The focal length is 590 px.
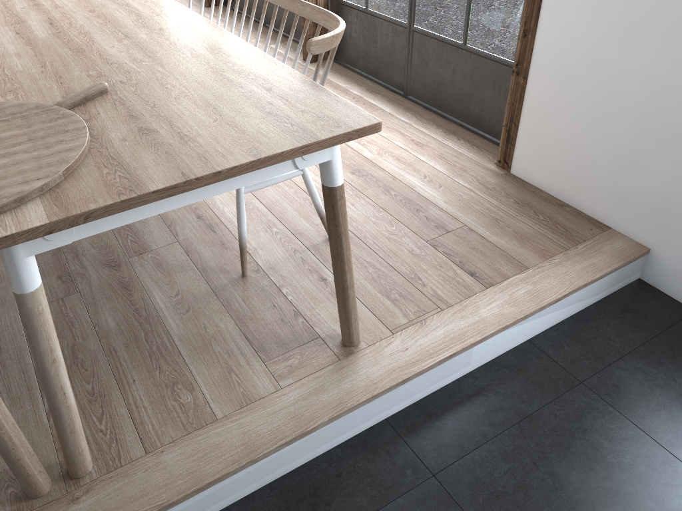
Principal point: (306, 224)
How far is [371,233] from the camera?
7.57 ft

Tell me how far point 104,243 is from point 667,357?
2047 millimetres

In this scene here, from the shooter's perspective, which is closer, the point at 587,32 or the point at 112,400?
the point at 112,400

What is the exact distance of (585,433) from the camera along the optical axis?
5.57 feet

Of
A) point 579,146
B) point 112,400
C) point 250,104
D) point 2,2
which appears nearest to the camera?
point 250,104

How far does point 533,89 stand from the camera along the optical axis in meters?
2.40

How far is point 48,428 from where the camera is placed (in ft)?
5.29

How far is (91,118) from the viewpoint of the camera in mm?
1477

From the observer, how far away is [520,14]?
8.25 ft

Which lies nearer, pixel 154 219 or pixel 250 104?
pixel 250 104

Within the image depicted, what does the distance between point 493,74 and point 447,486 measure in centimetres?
190

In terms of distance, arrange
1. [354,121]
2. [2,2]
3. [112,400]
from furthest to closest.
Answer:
[2,2], [112,400], [354,121]

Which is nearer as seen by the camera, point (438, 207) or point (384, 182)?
point (438, 207)

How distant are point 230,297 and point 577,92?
1498 millimetres

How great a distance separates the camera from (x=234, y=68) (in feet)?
5.68

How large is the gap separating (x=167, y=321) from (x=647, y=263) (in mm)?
1756

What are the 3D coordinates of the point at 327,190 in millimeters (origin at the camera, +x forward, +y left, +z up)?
(1518, -52, 86)

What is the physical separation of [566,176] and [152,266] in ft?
5.51

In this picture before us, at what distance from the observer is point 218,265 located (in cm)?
217

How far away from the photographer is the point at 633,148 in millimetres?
2096

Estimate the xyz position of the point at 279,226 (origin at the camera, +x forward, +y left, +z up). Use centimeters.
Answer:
(237, 11, -1)

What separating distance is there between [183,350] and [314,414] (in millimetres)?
476

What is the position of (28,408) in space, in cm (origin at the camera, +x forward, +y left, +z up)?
(167, 79, -52)
